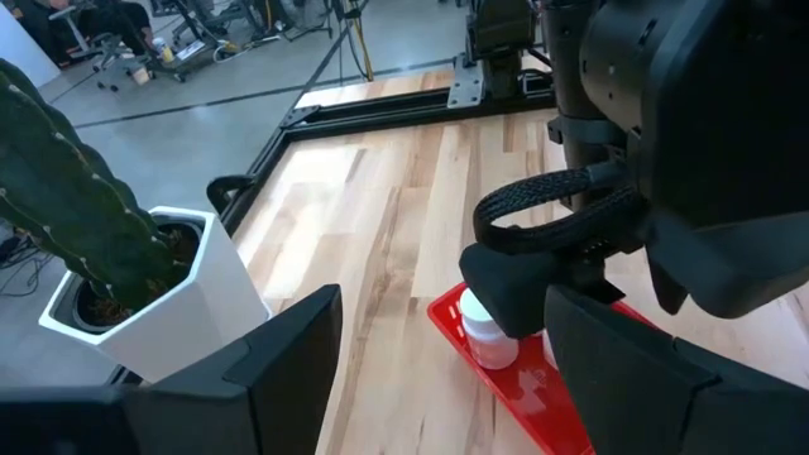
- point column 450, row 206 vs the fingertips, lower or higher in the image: Higher.
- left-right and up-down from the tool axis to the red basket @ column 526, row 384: Right: 8.6cm and down: 17.5cm.
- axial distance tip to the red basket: 17.3cm.
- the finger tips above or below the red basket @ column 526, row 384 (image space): Above.
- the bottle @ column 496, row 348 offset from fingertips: Right: 5.7cm, down: 13.7cm and forward: 17.0cm.
